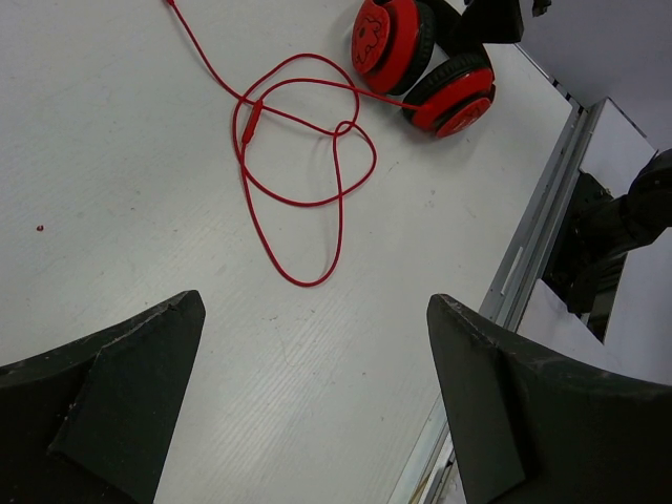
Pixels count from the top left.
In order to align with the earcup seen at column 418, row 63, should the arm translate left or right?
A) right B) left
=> A) right
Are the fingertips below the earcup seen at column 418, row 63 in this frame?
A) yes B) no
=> A) yes
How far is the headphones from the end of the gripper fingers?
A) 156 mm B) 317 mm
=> B) 317 mm
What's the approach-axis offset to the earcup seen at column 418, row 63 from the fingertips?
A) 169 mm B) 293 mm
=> B) 293 mm
